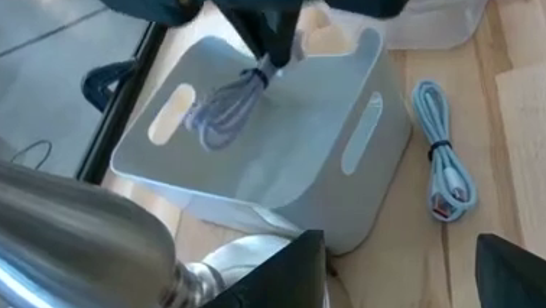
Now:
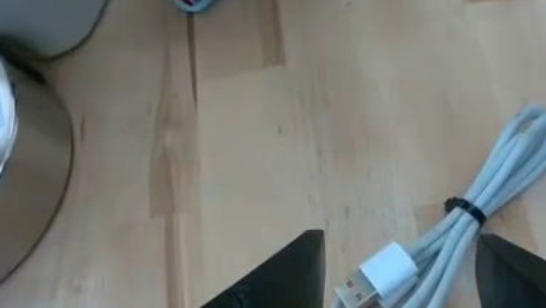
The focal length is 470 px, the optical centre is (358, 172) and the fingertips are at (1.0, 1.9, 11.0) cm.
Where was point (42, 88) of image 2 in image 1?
[336, 281]
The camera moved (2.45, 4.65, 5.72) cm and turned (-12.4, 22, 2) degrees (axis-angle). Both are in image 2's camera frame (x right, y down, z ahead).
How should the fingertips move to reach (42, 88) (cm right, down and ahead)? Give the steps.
Match in image 1: (336, 281)
Lens distortion: small
Without the rotation = (336, 281) rotated by (12.4, -22, -2) degrees = (147, 186)
Shift in x = 147 - 42 = 105 px
Pixels from centre = 147 - 358 = -211 px
Depth = (focal length · move right - pixels from centre · move ahead) / shift = (470 · 2.45 - (-211) · 5.72) / 105 = (1151.5 - (-1206.92)) / 105 = 2358.42 / 105 = 22.5 cm
Right of the camera ≈ -15.3 cm
Down from the camera ≈ -4.0 cm
From the fingertips = (right, down, depth) - fingertips = (-15.3, -4.0, 22.5) - (1.0, 1.9, 11.0) = (-16.3, -5.9, 11.5) cm
Would the fingertips close on that exact spot? no
